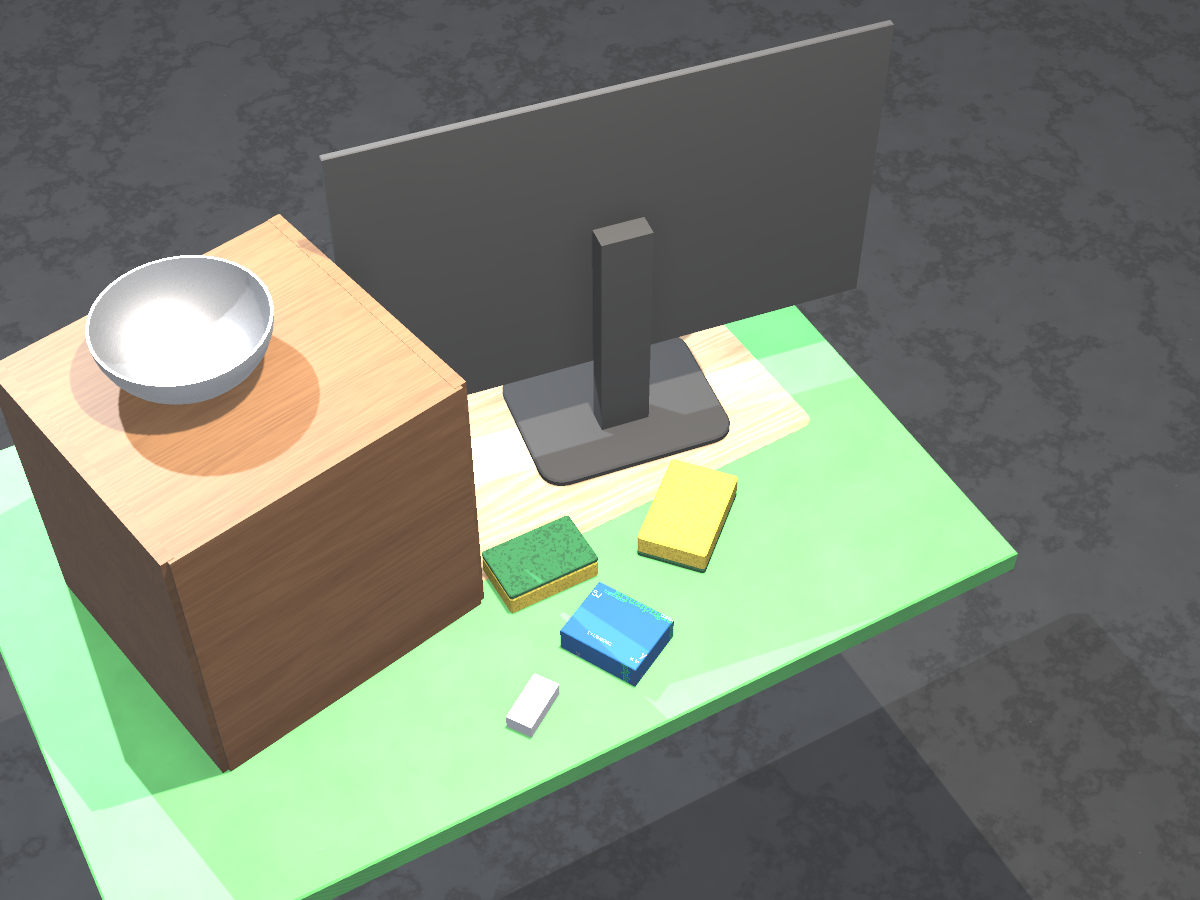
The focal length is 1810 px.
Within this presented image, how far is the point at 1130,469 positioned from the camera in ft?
10.299

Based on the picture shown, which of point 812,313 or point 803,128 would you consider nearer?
point 803,128

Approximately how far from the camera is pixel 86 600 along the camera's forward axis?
1.808 meters

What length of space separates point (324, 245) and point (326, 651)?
1.933m

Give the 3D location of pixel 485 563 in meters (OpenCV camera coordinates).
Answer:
(-0.116, 0.115, 1.842)

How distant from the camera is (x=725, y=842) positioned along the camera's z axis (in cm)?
266.7

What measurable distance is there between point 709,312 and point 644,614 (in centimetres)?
35.2

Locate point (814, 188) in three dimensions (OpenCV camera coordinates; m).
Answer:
(0.220, -0.268, 1.863)

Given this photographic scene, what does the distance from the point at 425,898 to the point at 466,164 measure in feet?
4.299

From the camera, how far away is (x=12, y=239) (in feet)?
11.584

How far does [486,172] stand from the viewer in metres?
1.688

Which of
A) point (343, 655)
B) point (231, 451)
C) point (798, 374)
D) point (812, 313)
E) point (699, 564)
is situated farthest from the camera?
point (812, 313)

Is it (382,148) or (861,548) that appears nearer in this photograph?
(382,148)

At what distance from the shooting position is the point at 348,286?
167.9cm

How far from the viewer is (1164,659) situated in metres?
2.879

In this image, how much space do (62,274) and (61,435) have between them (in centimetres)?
201.5

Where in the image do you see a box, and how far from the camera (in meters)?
(617,633), 1.776 meters

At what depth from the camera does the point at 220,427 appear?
1.565 meters

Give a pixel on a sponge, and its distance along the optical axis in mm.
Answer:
(540,563), 1832 mm
